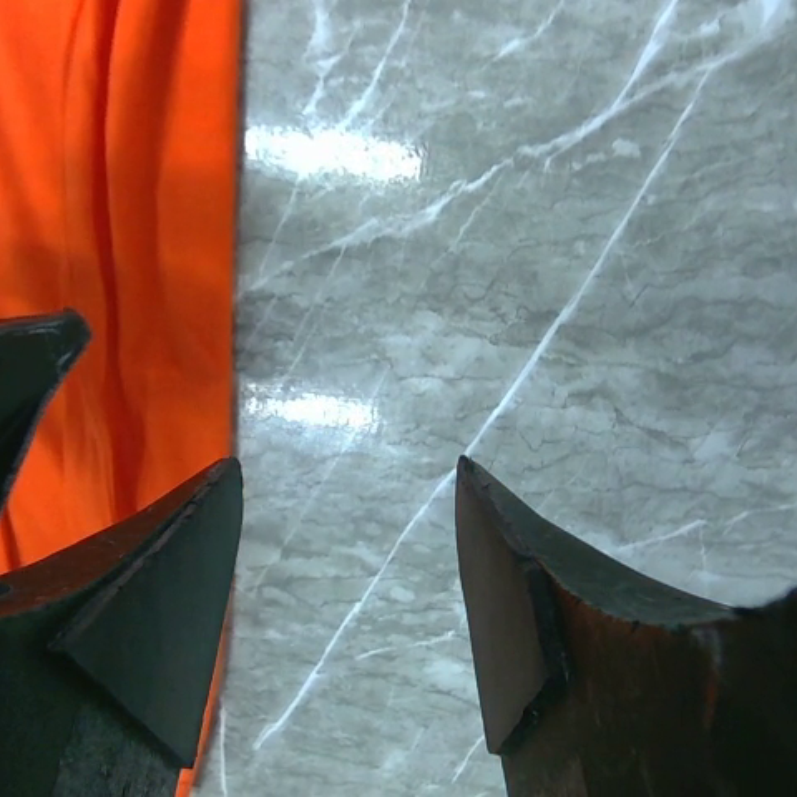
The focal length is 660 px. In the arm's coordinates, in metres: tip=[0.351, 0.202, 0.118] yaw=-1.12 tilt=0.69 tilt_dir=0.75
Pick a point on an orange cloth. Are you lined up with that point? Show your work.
Orange cloth: pixel (50, 141)
Going straight down, the gripper lands at: (421, 385)
Gap right in the picture ≈ -0.147 m
Gap up in the picture ≈ 0.092 m
Picture right, in the arm's axes = (cos(yaw), sin(yaw)) = (cos(-1.12), sin(-1.12)) = (0.436, -0.900)
Picture up, in the arm's axes = (-sin(yaw), cos(yaw)) = (0.900, 0.436)
Move = gap right × picture right + gap up × picture up = -0.147 × (0.436, -0.900) + 0.092 × (0.900, 0.436) = (0.019, 0.172) m
New position = tip + move = (0.351, 0.202) + (0.019, 0.172) = (0.370, 0.374) m
Distance to move = √(0.019² + 0.172²) = 0.173 m
Lined up (within 0.02 m)? 0.173 ≥ 0.02, so no
